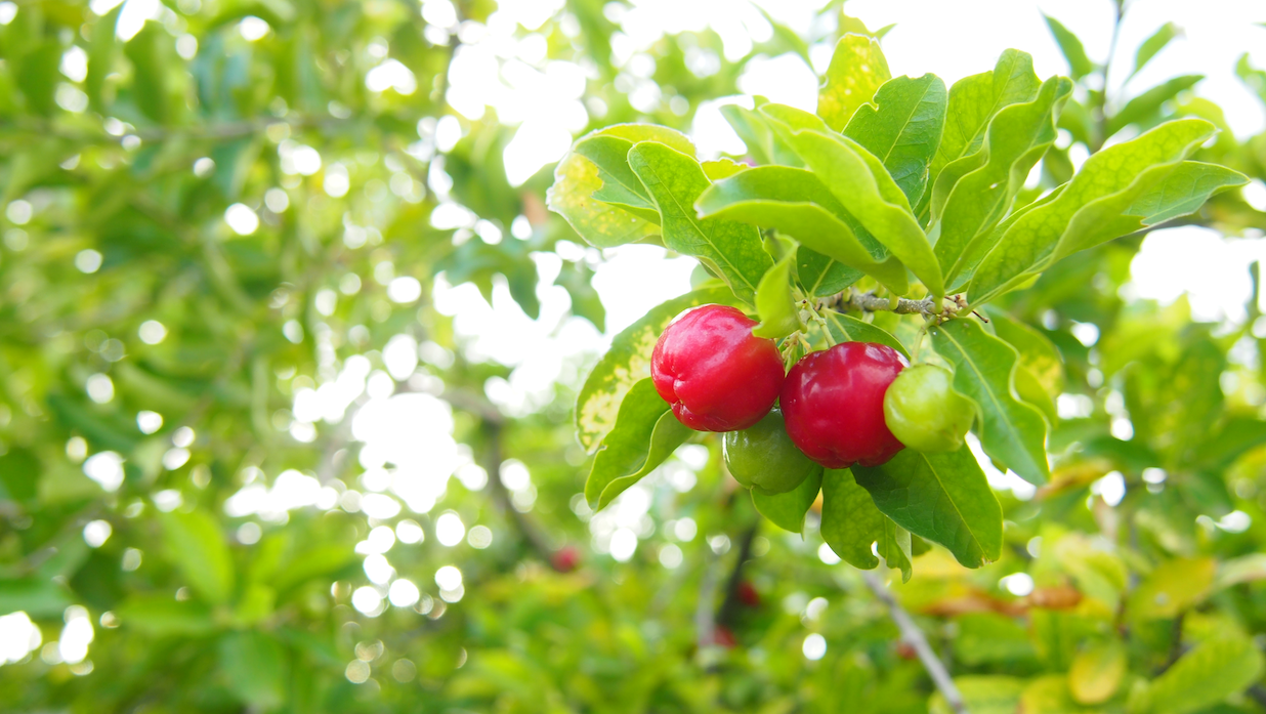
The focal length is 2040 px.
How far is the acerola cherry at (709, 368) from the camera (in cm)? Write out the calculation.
Edge pixels: (650, 369), (784, 369)
Real size: about 2.1 cm
Size in the image = 784 - 650 = 134 px
Distance = focal length * real size / size in the image = 2040 * 2.1 / 134 = 32.0 cm
